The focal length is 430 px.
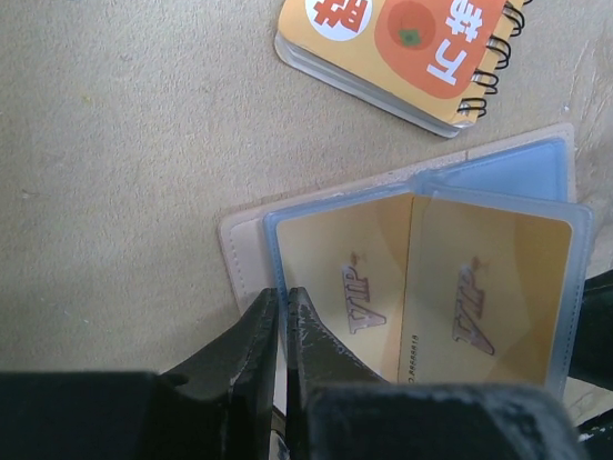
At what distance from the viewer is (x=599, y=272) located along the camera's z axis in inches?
8.62

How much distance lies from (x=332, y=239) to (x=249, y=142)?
0.046 metres

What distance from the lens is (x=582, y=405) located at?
23.9 cm

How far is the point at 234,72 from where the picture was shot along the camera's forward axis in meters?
0.140

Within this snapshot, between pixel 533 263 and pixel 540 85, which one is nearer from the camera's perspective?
pixel 533 263

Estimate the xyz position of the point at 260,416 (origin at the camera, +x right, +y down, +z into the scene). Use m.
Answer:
(-0.009, 0.036, 0.085)

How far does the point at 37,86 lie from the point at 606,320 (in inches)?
7.34

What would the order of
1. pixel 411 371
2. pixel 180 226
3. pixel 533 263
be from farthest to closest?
pixel 411 371, pixel 180 226, pixel 533 263

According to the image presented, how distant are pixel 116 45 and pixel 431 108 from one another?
4.13 inches

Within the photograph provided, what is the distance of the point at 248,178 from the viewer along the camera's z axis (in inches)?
5.88

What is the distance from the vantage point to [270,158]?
5.91 inches

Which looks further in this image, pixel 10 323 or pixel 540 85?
pixel 540 85

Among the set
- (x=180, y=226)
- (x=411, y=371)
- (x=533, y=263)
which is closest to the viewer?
(x=533, y=263)

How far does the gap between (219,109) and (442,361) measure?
0.390ft

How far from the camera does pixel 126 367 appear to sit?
0.151m

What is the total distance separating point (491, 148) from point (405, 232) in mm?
53

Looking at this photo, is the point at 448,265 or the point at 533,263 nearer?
the point at 533,263

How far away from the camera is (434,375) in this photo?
0.163 m

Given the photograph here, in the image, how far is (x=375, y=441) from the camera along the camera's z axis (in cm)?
3.1

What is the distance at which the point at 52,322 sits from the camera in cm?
14.0

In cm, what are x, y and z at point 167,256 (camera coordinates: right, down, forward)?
(-4.7, 0.9, 14.7)

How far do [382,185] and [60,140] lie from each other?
10.8 centimetres

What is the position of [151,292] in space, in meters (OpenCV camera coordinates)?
(-0.053, 0.021, 0.148)
